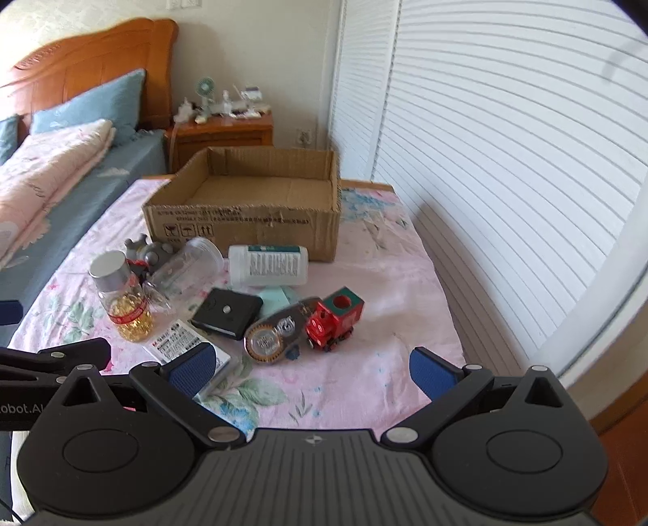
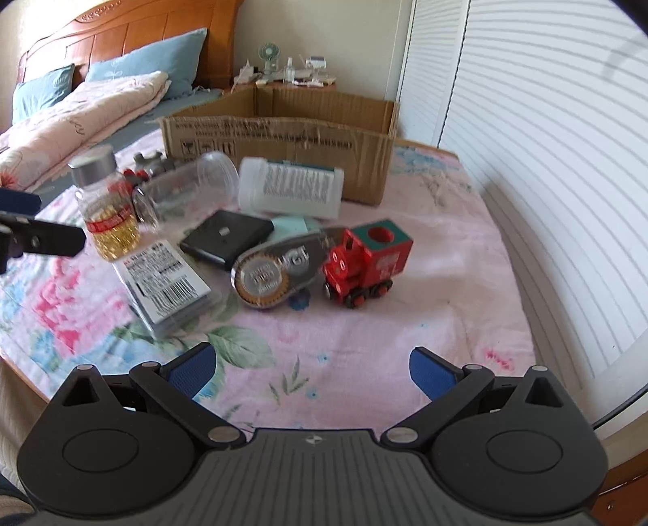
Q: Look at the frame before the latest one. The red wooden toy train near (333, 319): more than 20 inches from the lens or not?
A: no
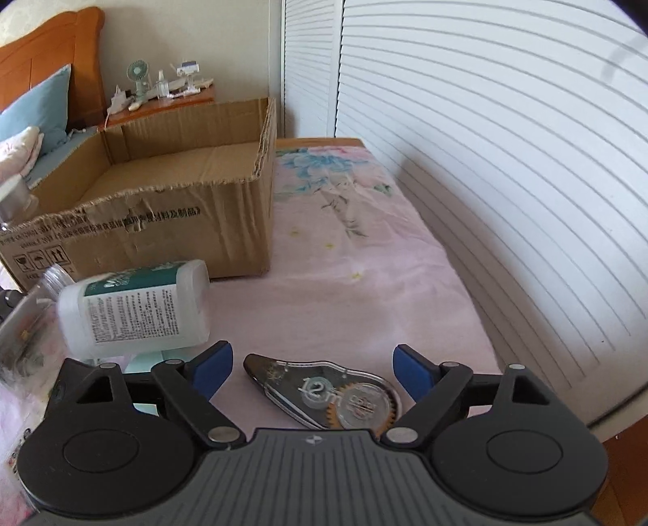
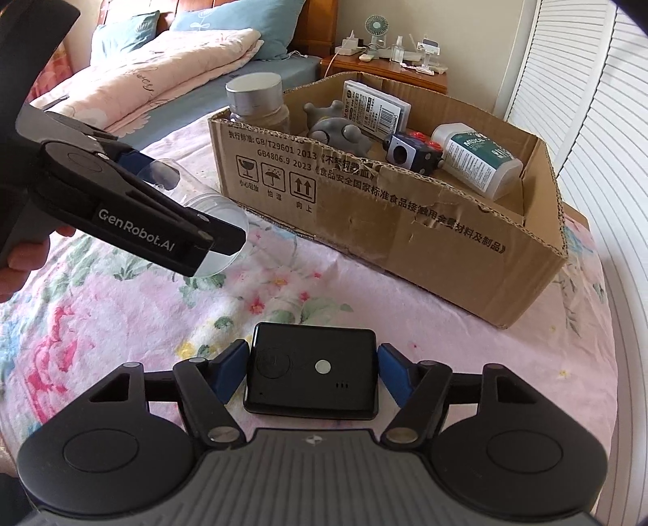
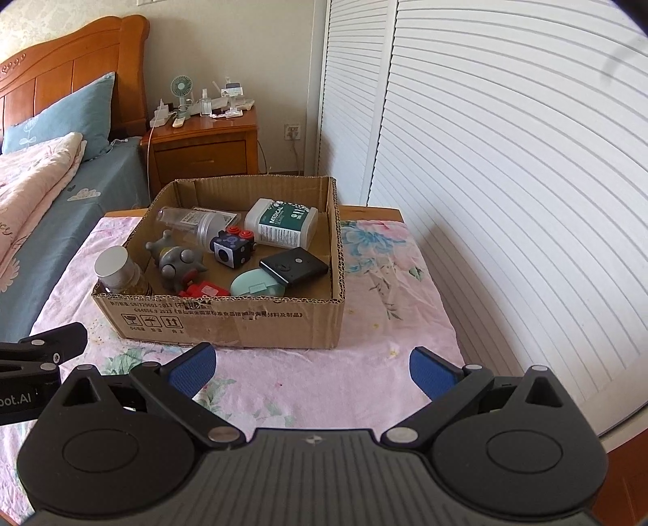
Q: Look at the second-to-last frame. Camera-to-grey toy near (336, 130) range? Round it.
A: approximately 9 inches
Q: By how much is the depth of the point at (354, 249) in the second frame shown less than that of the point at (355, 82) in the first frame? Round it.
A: 35 inches
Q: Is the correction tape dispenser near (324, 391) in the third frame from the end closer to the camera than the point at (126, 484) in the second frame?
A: no
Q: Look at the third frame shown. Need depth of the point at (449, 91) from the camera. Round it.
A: approximately 13 inches
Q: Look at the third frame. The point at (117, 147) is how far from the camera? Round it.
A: approximately 13 inches
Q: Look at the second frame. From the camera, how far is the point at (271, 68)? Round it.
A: approximately 46 inches
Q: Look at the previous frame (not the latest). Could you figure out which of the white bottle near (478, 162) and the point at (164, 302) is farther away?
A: the white bottle near (478, 162)
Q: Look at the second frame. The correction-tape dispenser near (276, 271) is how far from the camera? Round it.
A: approximately 8 inches
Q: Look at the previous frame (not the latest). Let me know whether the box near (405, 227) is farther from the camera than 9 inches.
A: no
